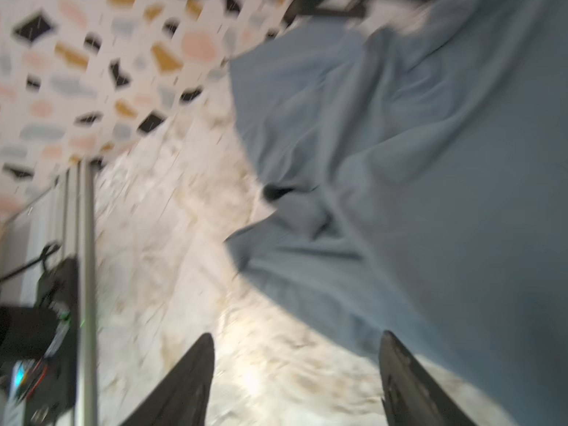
<question>Please say distance from gripper finger tip until the grey cloth seen at (x=449, y=152). Use inches.</question>
<answer>Something like 9.5 inches.</answer>
